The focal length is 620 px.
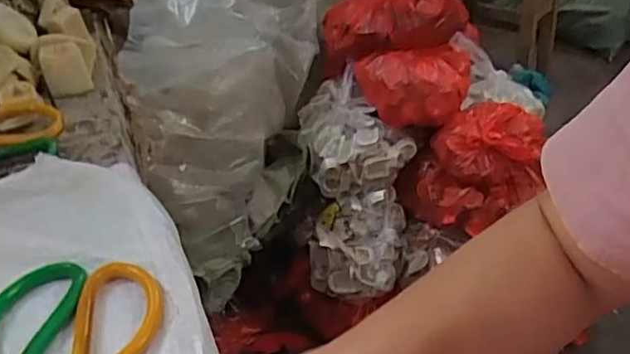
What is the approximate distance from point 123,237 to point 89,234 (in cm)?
2.4

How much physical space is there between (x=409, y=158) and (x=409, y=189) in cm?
6.8

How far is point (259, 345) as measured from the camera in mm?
1226

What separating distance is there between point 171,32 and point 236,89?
0.482 feet

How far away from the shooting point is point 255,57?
109.2cm

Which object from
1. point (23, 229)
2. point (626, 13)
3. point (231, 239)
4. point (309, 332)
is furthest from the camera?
point (626, 13)

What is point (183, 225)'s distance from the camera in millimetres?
1025

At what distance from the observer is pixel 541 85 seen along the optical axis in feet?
5.002

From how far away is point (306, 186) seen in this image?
1313 millimetres

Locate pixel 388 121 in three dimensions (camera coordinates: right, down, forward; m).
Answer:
(0.138, -0.105, 1.172)

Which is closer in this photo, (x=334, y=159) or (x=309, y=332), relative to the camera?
(x=334, y=159)

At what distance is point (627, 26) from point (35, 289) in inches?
101.60

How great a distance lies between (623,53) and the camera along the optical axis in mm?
2359

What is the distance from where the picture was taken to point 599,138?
31.9 centimetres

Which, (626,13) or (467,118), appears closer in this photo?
(467,118)

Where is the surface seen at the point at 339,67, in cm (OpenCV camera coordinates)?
(5.2, -22.7, 129.4)

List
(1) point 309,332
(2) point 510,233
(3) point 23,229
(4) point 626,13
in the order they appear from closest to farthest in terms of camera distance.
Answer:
(2) point 510,233, (3) point 23,229, (1) point 309,332, (4) point 626,13

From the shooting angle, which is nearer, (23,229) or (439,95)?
(23,229)

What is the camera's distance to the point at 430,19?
1.164 meters

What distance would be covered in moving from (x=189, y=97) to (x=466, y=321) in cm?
81.0

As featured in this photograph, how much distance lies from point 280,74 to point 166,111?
0.221m

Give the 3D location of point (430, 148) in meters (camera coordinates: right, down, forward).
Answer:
(0.224, -0.055, 1.198)

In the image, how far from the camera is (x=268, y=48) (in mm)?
1116
